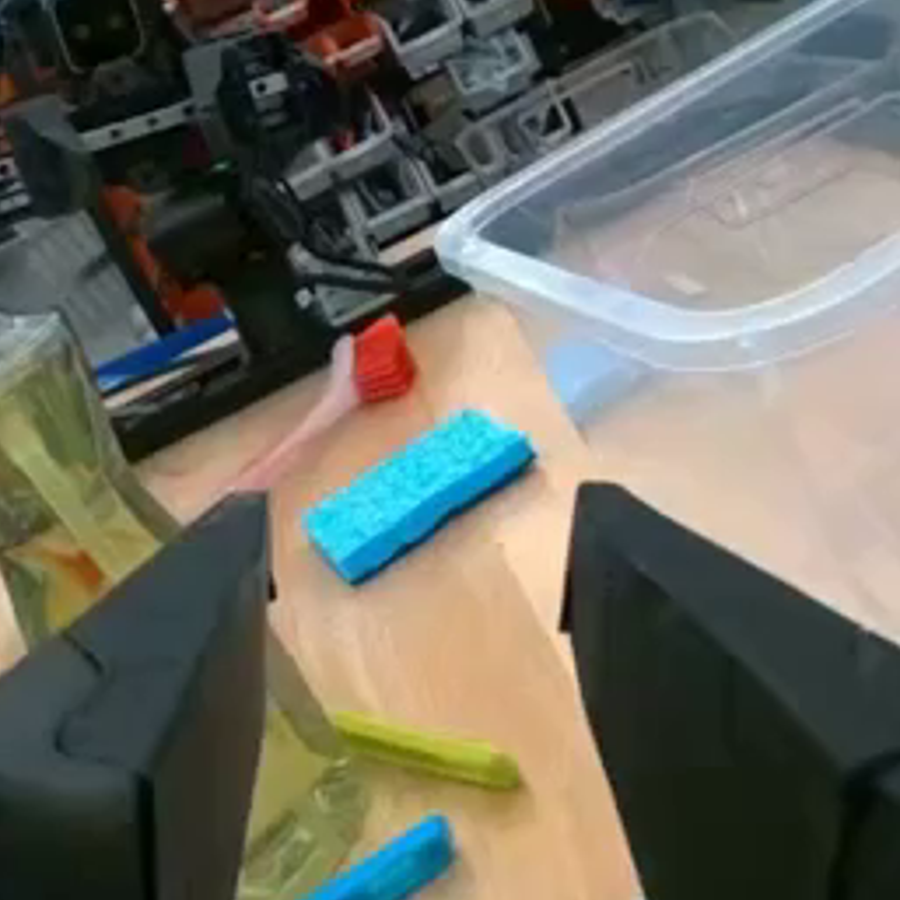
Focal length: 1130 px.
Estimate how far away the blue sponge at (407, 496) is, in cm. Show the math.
Physical size ≈ 10.5 cm
Edges: (323, 555), (507, 427)
Apparent size = √((507 − 323)² + (555 − 427)²) = 224 px
Distance = focal length × physical size ÷ apparent size = 1130 × 10.5 ÷ 224 = 53.0 cm
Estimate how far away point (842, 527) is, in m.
0.258
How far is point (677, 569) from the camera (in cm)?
8.5
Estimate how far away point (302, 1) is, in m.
2.364
